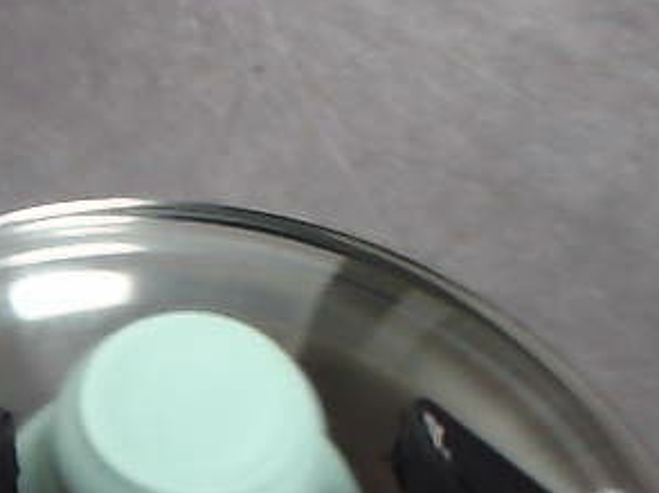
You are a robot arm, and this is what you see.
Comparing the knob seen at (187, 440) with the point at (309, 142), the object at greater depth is the point at (309, 142).
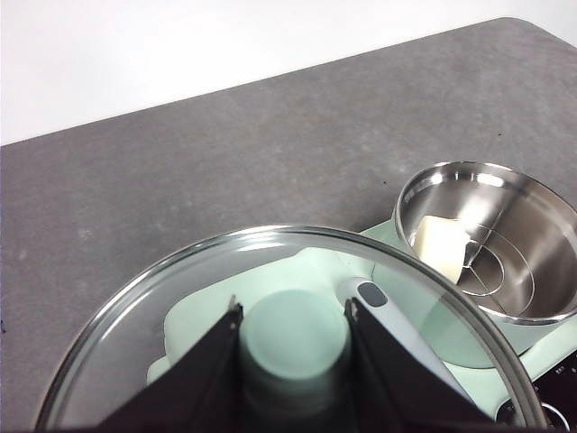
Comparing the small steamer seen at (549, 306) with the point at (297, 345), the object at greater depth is the small steamer seen at (549, 306).
